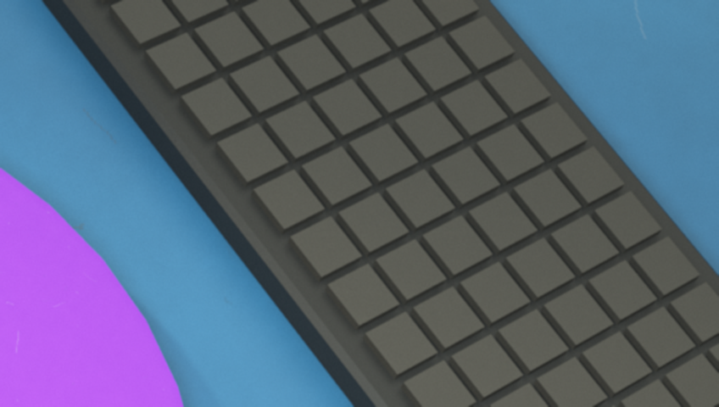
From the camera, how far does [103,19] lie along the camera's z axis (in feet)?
3.026

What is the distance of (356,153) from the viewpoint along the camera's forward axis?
3.014 ft

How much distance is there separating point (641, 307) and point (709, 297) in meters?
0.024

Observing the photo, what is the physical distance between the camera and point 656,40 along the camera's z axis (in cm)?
100.3

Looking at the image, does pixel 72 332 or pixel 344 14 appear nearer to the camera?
pixel 72 332

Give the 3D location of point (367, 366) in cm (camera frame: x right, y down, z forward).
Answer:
(0.2, 4.8, 87.9)

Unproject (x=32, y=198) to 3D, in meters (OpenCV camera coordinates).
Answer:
(-0.095, -0.001, 0.871)

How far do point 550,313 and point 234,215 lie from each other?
10.0cm

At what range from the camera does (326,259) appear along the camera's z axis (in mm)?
893

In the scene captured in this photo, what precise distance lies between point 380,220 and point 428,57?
68 millimetres

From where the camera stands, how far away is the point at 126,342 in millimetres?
854

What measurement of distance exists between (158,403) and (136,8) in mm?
141

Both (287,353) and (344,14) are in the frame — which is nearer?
(287,353)

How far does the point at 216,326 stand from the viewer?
889 mm

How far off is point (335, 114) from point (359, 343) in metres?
0.081

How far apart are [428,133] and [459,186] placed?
0.021m

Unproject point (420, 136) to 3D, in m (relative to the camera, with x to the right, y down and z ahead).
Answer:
(0.019, -0.021, 0.929)

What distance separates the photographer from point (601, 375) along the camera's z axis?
0.898 meters

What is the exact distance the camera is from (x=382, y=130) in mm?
926

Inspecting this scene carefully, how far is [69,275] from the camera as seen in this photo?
86.2 centimetres
